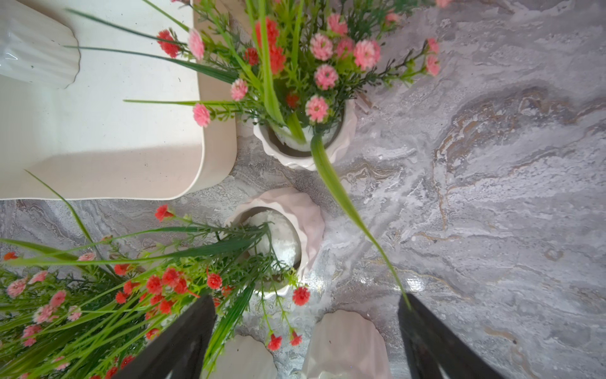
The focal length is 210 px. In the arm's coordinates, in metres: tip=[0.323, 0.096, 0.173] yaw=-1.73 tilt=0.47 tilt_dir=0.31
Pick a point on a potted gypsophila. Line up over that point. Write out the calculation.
Potted gypsophila: pixel (70, 333)
Going straight down, the gripper lands at: (334, 224)
Gap right in the picture: about -0.186 m
Gap up in the picture: about -0.058 m
Picture right, in the arm's axes = (cos(yaw), sin(yaw)) = (cos(-1.73), sin(-1.73)) = (-0.159, -0.987)
Picture up, in the arm's axes = (-sin(yaw), cos(yaw)) = (0.987, -0.159)
Move = gap right * picture right + gap up * picture up = -0.186 * (-0.159, -0.987) + (-0.058) * (0.987, -0.159) = (-0.028, 0.193) m
New position = tip + move = (0.323, 0.096) + (-0.028, 0.193) = (0.295, 0.289) m
Length of the move = sqrt((-0.028)^2 + 0.193^2) = 0.195 m
Lined up already (within 0.02 m)? 0.195 >= 0.02, so no
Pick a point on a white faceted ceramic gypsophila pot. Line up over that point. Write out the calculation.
White faceted ceramic gypsophila pot: pixel (295, 215)
Going straight down, the gripper lands at: (334, 224)
Gap right in the picture: about -0.028 m
Gap up in the picture: about 0.023 m
Picture right, in the arm's axes = (cos(yaw), sin(yaw)) = (cos(-1.73), sin(-1.73)) = (-0.159, -0.987)
Picture up, in the arm's axes = (-sin(yaw), cos(yaw)) = (0.987, -0.159)
Move = gap right * picture right + gap up * picture up = -0.028 * (-0.159, -0.987) + 0.023 * (0.987, -0.159) = (0.027, 0.024) m
New position = tip + move = (0.323, 0.096) + (0.027, 0.024) = (0.350, 0.120) m
Length of the move = sqrt(0.027^2 + 0.024^2) = 0.036 m
Lined up already (within 0.02 m)? 0.036 >= 0.02, so no
